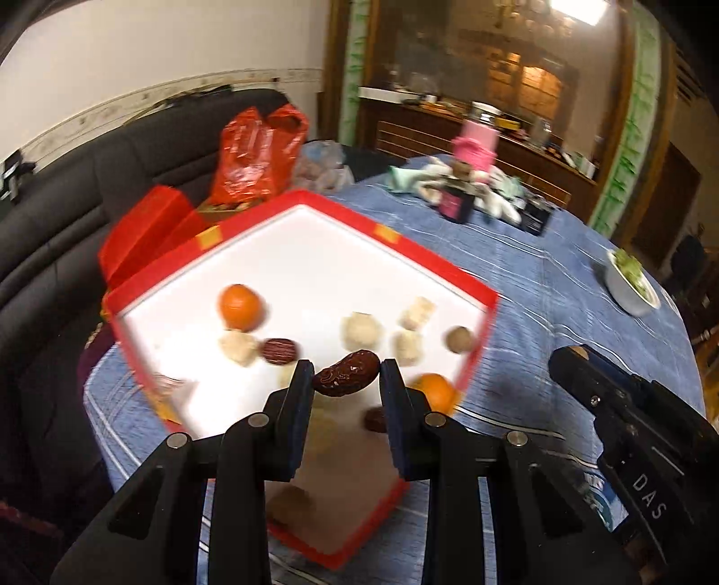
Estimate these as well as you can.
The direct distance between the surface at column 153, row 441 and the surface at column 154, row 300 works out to 13cm.
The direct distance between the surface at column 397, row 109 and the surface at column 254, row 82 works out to 76cm.
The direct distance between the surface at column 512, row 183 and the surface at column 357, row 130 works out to 109cm.
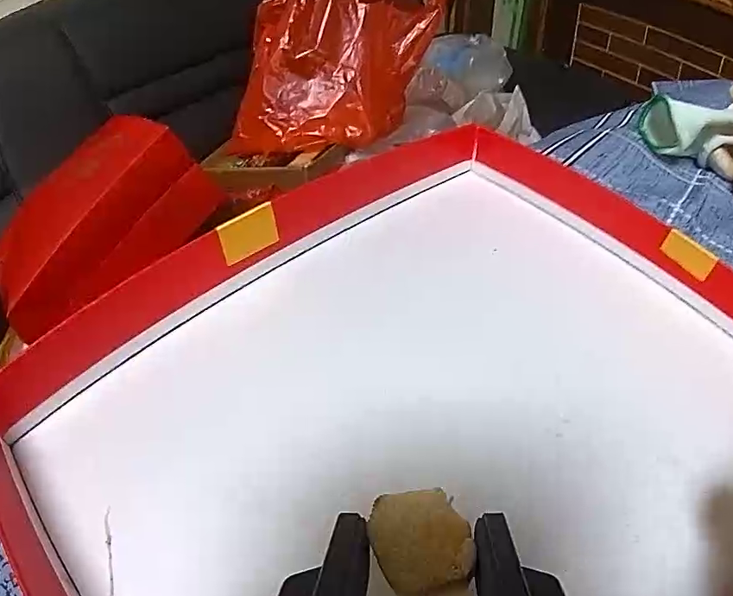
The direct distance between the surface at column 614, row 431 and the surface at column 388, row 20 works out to 68cm.
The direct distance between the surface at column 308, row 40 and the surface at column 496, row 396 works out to 70cm.
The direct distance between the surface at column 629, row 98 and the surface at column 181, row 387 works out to 121cm.
